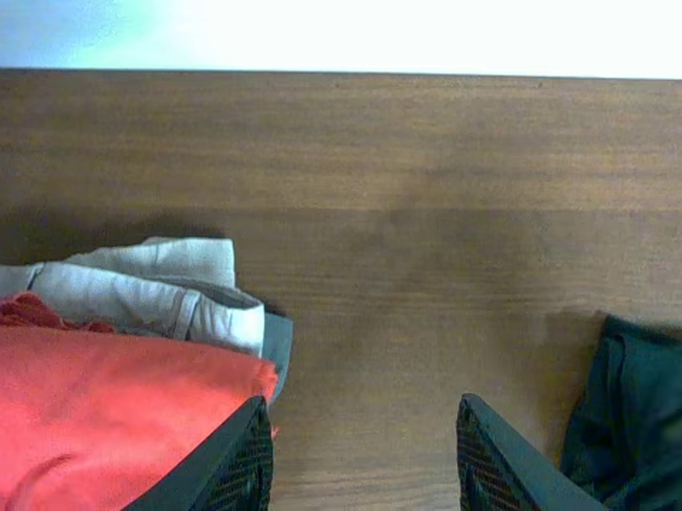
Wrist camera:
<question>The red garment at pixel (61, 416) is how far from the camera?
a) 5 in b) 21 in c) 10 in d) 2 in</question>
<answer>c</answer>
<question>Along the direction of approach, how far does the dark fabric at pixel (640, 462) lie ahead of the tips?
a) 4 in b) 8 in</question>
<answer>b</answer>
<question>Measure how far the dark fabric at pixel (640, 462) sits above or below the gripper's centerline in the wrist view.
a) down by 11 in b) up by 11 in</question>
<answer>a</answer>
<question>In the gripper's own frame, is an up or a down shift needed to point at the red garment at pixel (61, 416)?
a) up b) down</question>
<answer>b</answer>
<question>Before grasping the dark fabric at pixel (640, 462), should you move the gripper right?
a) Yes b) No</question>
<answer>a</answer>
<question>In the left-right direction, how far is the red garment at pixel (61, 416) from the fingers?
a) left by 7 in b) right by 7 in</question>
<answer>a</answer>
